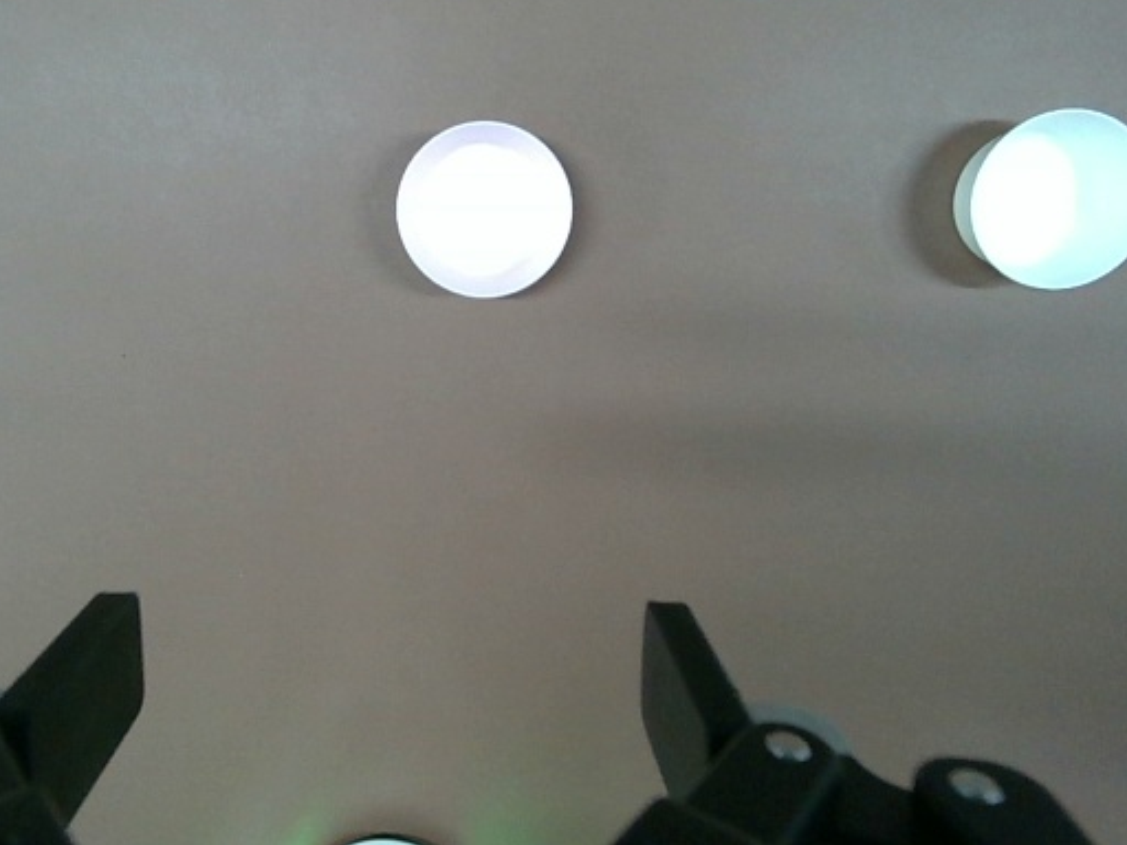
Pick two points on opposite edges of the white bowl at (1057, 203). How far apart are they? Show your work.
True size ~ 11.9 cm
Edge pixels: (1047, 113), (1047, 289)
Size in pixels = 289 - 113 = 176 px
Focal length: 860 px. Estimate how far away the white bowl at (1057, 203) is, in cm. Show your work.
Distance from the camera = focal length * true size / size in pixels = 860 * 11.9 / 176 = 58.1 cm
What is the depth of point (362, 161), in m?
0.62
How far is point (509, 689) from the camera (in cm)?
67.9
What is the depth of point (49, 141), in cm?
62.8
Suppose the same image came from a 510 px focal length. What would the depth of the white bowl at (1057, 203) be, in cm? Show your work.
Distance from the camera = focal length * true size / size in pixels = 510 * 11.9 / 176 = 34.5 cm
